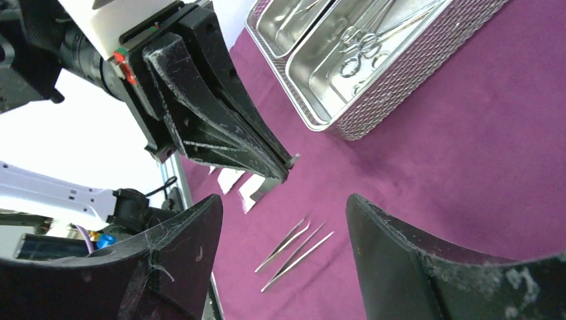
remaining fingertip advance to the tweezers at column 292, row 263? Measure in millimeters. ~55 mm
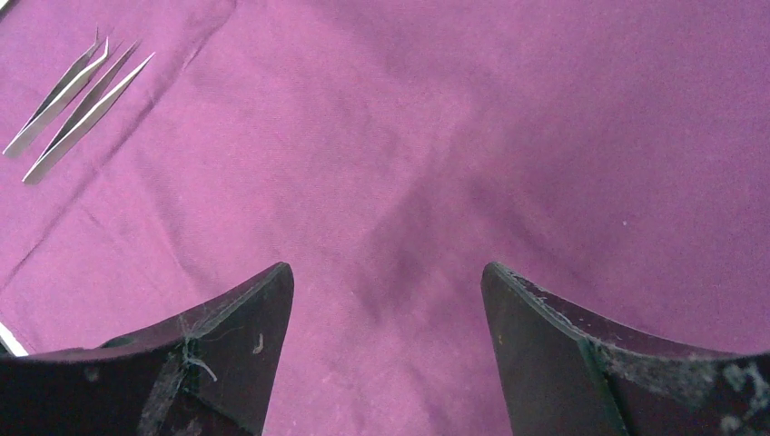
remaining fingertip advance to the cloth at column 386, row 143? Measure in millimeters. ~105 mm
